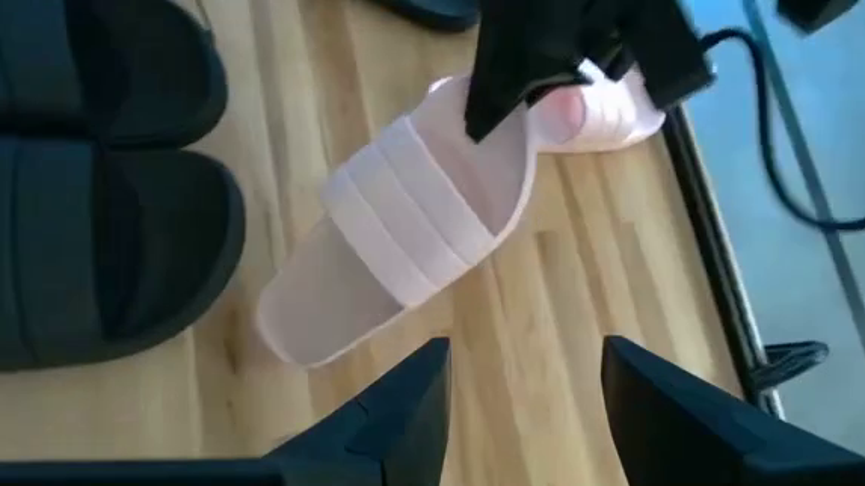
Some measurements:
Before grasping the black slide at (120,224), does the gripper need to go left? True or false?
True
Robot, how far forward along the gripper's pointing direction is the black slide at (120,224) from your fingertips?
Approx. 0.126 m
